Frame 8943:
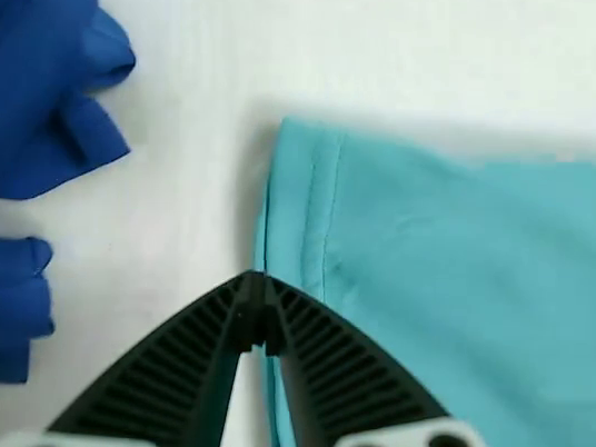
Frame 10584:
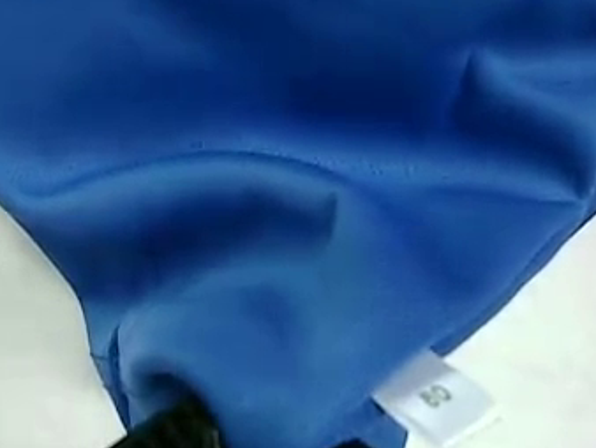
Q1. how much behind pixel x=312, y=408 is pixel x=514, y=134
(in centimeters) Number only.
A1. 4.7

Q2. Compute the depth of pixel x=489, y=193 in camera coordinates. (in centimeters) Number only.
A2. 17.0

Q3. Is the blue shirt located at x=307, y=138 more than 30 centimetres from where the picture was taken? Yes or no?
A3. No.

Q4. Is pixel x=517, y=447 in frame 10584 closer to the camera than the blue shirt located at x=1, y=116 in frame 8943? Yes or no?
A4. No.

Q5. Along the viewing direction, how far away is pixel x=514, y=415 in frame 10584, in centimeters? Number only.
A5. 20.1

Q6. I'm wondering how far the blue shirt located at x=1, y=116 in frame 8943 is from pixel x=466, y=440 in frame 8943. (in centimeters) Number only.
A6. 13.6

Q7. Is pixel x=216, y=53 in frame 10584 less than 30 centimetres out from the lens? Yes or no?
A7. Yes.

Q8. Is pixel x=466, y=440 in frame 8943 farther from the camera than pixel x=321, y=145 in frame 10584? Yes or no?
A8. No.

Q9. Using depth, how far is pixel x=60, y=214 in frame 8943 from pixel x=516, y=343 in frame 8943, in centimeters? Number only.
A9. 17.0

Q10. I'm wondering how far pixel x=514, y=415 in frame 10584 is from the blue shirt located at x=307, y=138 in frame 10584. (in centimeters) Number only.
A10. 9.0

